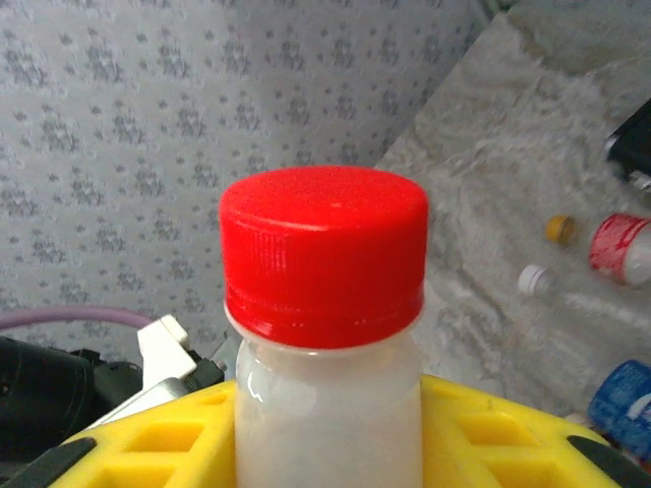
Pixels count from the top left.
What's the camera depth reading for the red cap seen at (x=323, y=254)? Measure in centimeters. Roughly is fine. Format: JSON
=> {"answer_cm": 5}
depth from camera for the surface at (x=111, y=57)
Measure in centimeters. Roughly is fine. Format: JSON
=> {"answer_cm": 52}
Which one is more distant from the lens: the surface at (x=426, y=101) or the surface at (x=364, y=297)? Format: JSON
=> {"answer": "surface at (x=426, y=101)"}
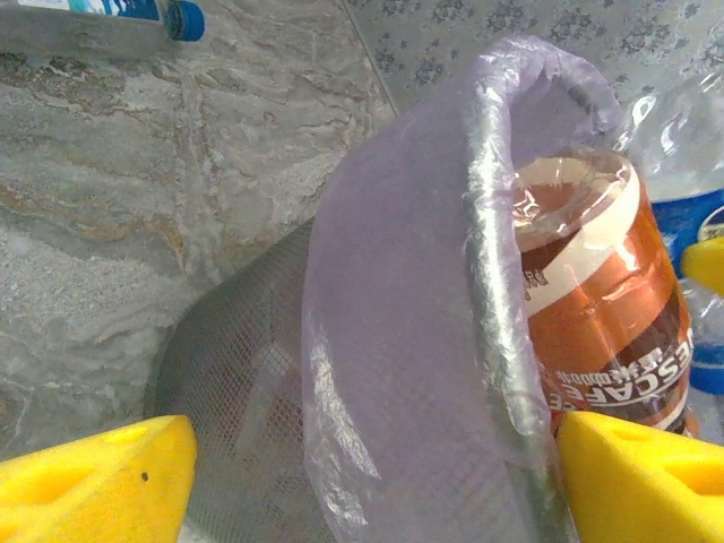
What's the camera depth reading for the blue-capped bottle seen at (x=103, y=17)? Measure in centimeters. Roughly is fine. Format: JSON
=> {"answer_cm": 30}
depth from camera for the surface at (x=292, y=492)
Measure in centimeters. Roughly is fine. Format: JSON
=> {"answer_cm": 18}
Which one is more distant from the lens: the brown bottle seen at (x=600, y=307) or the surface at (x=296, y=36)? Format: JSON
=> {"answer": "surface at (x=296, y=36)"}
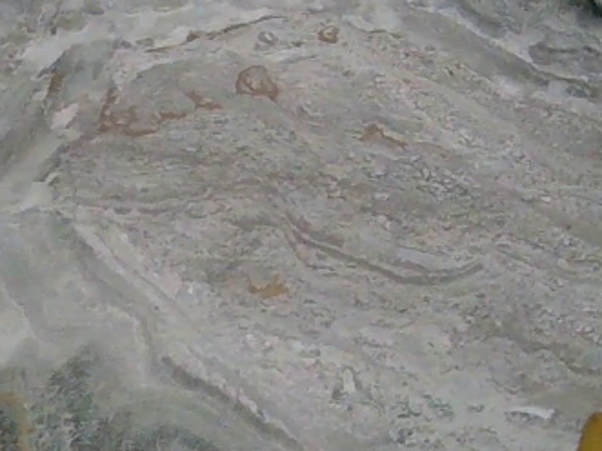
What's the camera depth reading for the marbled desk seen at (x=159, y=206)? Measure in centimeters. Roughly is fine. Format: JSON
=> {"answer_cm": 20}
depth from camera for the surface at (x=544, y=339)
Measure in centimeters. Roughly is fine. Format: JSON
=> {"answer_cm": 18}
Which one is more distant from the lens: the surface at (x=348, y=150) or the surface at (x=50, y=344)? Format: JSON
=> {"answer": "surface at (x=348, y=150)"}
